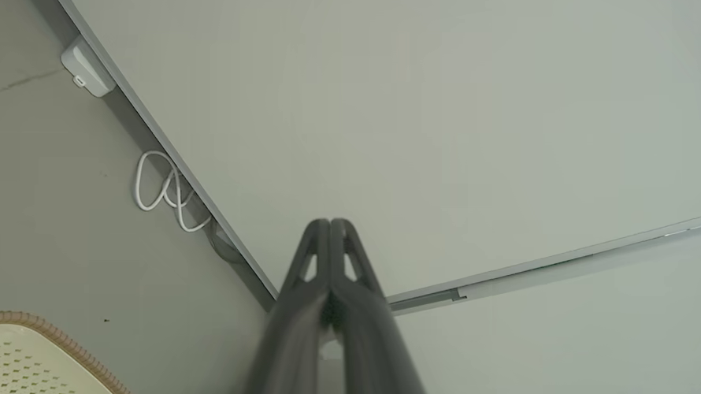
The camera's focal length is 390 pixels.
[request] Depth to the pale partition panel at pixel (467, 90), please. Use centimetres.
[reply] It's about 66.1 centimetres away.
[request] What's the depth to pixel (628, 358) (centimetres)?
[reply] I'd estimate 98.8 centimetres.
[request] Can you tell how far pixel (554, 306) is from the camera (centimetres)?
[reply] 91.3 centimetres or so.
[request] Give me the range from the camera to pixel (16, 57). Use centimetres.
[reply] 56.9 centimetres.
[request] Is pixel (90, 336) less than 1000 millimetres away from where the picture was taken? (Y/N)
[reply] Y
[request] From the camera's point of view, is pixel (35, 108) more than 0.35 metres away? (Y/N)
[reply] Y
